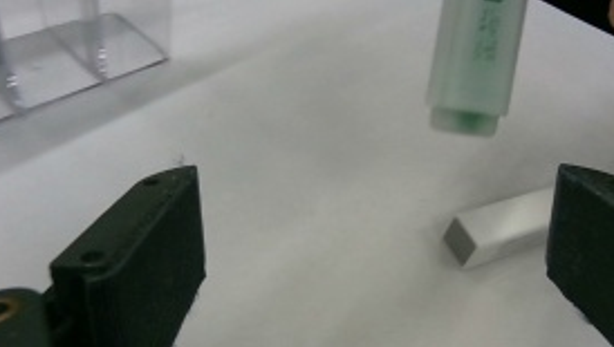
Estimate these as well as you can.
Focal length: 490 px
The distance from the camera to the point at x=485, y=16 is fourteen centimetres.
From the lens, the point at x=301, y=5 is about thirty-five centimetres away.
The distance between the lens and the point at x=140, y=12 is twenty-four centimetres.
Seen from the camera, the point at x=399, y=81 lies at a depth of thirty-one centimetres.
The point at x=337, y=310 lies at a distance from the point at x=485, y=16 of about twelve centimetres.
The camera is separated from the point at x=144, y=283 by seven centimetres.
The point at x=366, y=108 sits twenty-eight centimetres from the camera.
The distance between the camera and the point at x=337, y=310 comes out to nineteen centimetres.
